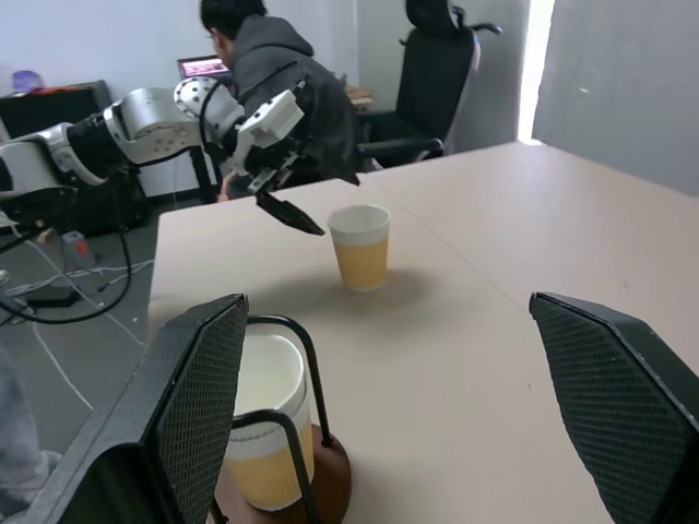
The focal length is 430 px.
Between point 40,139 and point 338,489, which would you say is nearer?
point 338,489

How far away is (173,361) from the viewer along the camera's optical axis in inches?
2.69

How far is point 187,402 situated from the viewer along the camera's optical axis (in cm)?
6.8

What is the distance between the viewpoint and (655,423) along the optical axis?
64 mm

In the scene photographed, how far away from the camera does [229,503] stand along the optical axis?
11.32 inches

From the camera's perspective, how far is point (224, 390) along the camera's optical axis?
0.284 ft

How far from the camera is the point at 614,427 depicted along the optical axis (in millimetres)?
74

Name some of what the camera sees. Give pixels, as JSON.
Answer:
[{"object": "seated person", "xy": [279, 88]}]

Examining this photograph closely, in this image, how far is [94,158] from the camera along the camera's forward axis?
1.360 feet

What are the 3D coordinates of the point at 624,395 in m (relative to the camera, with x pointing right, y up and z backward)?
(0.047, -0.022, -0.071)

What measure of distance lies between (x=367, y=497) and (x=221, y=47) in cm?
149.9

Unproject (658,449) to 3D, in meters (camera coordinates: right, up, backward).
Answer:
(0.047, -0.028, -0.064)

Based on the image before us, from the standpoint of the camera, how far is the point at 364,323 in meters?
0.444

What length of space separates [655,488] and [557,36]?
3.761ft

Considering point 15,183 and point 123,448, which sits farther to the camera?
point 15,183

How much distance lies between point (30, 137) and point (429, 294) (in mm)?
423

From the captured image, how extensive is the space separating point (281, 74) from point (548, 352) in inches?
49.86

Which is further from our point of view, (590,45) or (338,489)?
(590,45)
